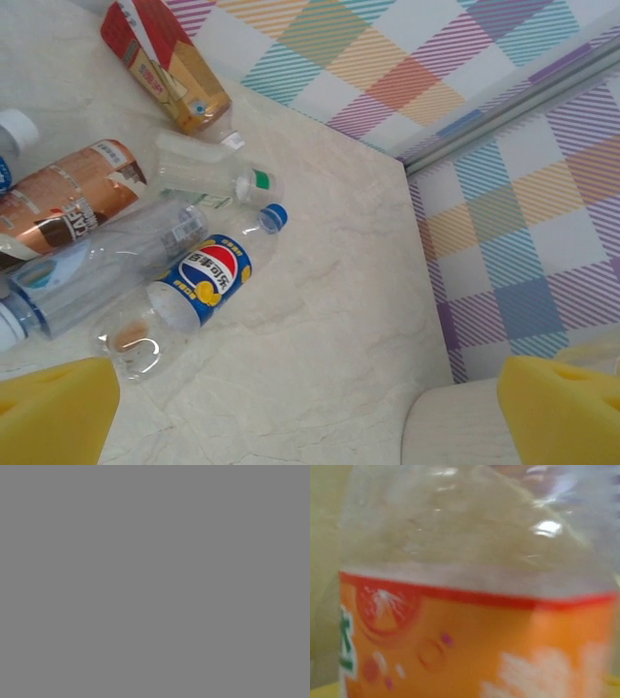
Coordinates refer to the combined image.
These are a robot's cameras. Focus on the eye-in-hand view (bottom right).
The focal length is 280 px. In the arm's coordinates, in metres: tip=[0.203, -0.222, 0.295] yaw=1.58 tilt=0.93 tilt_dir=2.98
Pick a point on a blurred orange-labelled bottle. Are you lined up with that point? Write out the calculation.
Blurred orange-labelled bottle: at (478, 649)
Going straight down, the gripper lands at: (479, 684)
Offset right in the picture ≈ -0.010 m
Offset up in the picture ≈ 0.002 m
Picture right, in the arm's axes = (cos(yaw), sin(yaw)) = (cos(1.58), sin(1.58)) = (-0.009, 1.000)
Picture up, in the arm's axes = (-sin(yaw), cos(yaw)) = (-1.000, -0.009)
Move = offset right × picture right + offset up × picture up = -0.010 × (-0.009, 1.000) + 0.002 × (-1.000, -0.009) = (-0.002, -0.010) m
Goal = tip + move = (0.203, -0.222) + (-0.002, -0.010) = (0.201, -0.232) m
Length of the move = √((-0.002)² + (-0.010)²) = 0.010 m
Lined up (within 0.02 m)? 0.010 < 0.02, so yes
